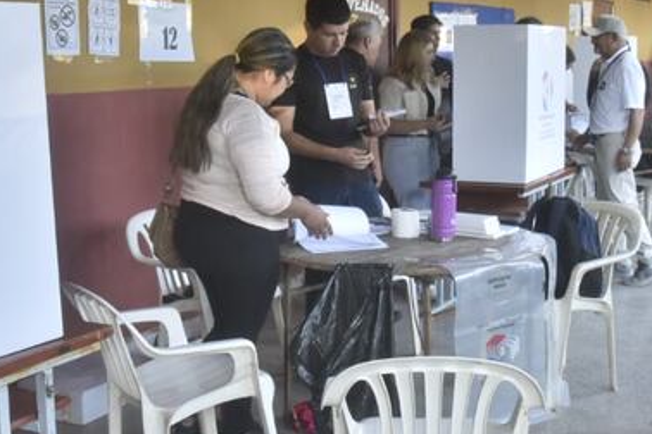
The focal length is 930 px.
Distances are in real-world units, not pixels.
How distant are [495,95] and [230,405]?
172 cm

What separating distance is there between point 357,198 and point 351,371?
6.02ft

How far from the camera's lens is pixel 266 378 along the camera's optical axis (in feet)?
9.38

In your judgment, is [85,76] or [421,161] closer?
[85,76]

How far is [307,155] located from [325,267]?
958 millimetres

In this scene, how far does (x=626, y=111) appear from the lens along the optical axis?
5.00m

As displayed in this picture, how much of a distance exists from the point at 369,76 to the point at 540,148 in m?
0.85

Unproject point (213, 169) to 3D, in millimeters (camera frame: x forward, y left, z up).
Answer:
(2809, 341, 145)

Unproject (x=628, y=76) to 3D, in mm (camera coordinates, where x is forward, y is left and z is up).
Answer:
(4968, -1647, 765)

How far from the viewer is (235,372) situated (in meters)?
2.83

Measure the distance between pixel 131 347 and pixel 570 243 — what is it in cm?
179

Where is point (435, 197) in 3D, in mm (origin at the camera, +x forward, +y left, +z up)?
(3241, -385, 71)

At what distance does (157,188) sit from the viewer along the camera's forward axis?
4572 mm

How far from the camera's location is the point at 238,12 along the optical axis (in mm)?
4881

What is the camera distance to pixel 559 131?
14.3ft

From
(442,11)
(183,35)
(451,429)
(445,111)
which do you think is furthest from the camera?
(442,11)

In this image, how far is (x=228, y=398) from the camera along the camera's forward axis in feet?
9.29

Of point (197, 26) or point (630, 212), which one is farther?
point (197, 26)

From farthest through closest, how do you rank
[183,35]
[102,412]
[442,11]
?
[442,11] > [183,35] > [102,412]

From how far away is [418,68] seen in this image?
5105 millimetres

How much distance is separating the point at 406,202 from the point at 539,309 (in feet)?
6.83

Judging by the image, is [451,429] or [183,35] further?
[183,35]

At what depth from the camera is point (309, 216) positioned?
115 inches
